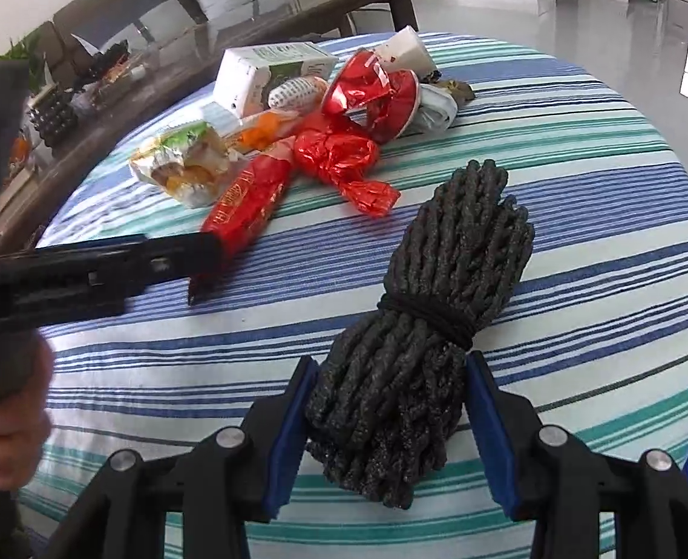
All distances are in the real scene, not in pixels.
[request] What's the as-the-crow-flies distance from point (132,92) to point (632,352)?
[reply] roughly 80.6 centimetres
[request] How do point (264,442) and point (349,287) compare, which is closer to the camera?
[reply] point (264,442)
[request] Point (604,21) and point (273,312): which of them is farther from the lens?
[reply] point (604,21)
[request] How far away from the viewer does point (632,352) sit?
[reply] roughly 12.1 centimetres
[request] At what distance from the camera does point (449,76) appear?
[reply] roughly 30.7 centimetres
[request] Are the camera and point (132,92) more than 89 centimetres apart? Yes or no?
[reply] no
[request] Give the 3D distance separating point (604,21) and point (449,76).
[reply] roughly 256.2 centimetres
